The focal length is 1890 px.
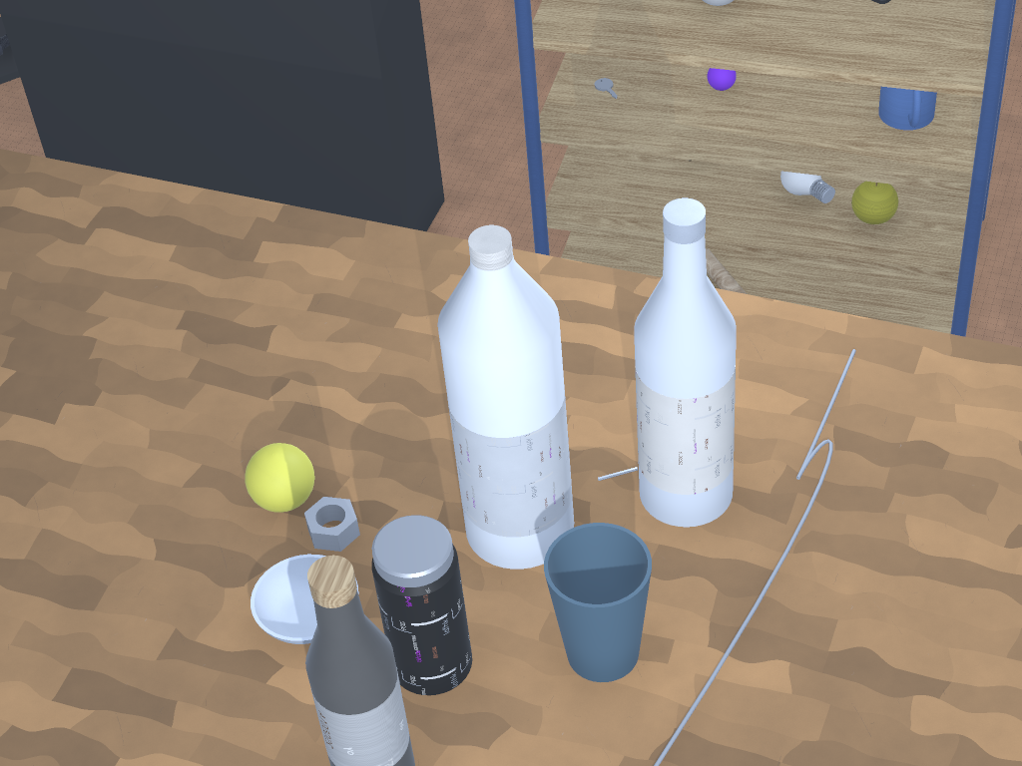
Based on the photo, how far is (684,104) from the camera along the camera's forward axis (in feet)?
8.532

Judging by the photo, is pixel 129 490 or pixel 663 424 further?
pixel 129 490

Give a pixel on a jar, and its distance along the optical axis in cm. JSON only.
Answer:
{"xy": [422, 603], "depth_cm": 133.8}

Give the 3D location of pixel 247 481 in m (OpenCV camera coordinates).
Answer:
(-0.214, 0.080, 1.537)

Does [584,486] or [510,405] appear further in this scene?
[584,486]

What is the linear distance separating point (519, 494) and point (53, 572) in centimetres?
39.6

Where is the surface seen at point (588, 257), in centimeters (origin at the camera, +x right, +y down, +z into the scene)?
(11.7, -18.9, 286.0)

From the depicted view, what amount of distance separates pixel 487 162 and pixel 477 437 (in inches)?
67.22

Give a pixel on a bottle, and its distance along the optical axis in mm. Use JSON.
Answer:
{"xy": [506, 406], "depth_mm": 1368}

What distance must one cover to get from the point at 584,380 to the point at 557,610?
0.318 meters

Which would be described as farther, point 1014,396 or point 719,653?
point 1014,396

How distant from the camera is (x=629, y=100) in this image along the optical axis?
8.581 feet

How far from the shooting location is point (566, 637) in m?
1.395

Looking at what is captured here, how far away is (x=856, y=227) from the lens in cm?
263.2

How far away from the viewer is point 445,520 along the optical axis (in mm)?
1544

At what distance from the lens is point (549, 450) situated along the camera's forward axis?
4.658ft

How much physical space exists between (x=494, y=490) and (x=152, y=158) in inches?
65.17

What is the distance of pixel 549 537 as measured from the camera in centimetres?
148.7

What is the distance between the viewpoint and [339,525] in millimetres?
1521
